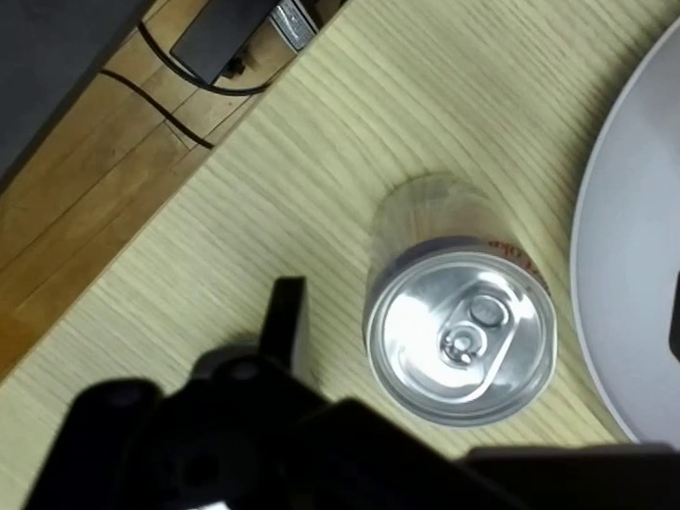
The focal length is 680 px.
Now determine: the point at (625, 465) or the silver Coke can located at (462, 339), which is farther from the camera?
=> The silver Coke can located at (462, 339).
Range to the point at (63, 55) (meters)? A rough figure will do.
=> Roughly 0.26 meters.
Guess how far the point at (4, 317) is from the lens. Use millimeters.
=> Roughly 1138 millimeters.
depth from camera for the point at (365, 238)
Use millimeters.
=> Roughly 295 millimeters.
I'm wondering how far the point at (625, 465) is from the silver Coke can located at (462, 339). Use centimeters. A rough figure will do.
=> Roughly 10 centimeters.
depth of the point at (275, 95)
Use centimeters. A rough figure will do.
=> Roughly 28 centimeters.
